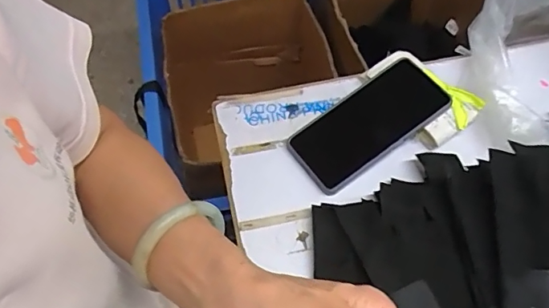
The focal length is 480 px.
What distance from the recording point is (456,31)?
3.972ft

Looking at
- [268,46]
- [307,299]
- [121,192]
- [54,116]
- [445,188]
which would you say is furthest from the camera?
[268,46]

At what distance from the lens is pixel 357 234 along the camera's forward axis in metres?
0.440

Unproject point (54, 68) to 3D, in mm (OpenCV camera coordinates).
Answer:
(-143, -55, 313)

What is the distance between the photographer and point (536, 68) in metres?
0.560

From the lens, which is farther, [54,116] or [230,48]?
[230,48]

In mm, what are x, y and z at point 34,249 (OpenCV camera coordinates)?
(-115, 46, 233)

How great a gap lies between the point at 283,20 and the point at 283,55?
10.8 cm

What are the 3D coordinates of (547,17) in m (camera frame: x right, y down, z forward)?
(0.320, -0.160, 0.567)

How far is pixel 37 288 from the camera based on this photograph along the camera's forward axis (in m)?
0.238

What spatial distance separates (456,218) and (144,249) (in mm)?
256

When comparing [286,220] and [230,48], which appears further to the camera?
[230,48]

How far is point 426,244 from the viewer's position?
0.410 meters

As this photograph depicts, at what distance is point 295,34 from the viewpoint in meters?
1.138

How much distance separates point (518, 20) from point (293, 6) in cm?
58.2

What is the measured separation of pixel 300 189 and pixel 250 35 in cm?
73.0

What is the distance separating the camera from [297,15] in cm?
107.6

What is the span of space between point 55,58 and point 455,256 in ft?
1.100

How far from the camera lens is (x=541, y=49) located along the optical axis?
1.892ft

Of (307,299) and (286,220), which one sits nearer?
(307,299)

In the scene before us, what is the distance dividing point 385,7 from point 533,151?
3.069 ft

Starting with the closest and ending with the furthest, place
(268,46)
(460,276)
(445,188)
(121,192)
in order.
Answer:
(121,192) → (460,276) → (445,188) → (268,46)

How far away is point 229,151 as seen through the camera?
1.711 feet
